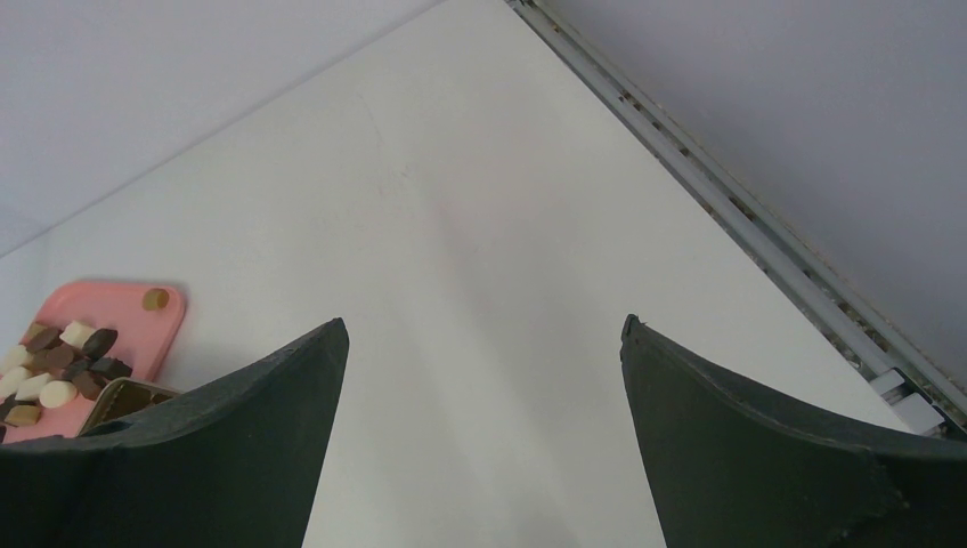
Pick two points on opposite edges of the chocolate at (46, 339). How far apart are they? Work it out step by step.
Physical span ≈ 3.9 cm
Opposite edges: (26, 348), (60, 333)
Span in pixels = sqrt((60 - 26)^2 + (348 - 333)^2) = 37 px
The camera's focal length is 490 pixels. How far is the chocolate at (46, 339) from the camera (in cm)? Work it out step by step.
Distance from the camera = focal length * physical span / span in pixels = 490 * 3.9 / 37 = 51.6 cm
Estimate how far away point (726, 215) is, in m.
0.435
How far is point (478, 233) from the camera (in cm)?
46.6
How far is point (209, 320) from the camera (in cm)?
51.1
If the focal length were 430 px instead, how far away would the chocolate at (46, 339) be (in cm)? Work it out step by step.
Distance from the camera = focal length * physical span / span in pixels = 430 * 3.9 / 37 = 45.3 cm
